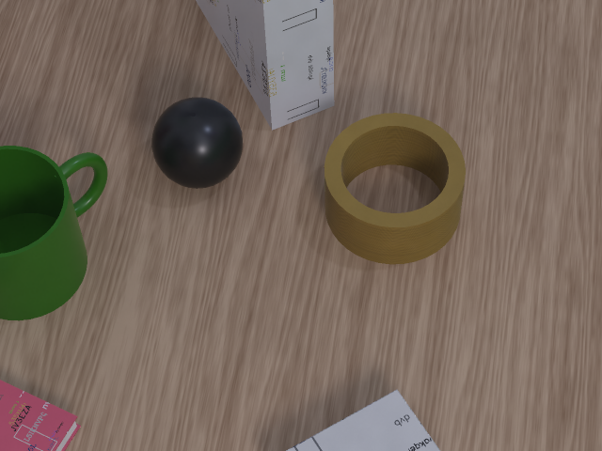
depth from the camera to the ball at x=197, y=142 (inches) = 39.2
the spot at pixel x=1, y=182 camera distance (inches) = 39.3
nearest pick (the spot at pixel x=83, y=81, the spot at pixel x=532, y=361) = spot at pixel x=532, y=361
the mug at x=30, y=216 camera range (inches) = 40.6
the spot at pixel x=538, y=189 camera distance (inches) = 40.9
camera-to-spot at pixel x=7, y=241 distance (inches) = 40.2
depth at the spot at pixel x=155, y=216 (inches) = 40.7
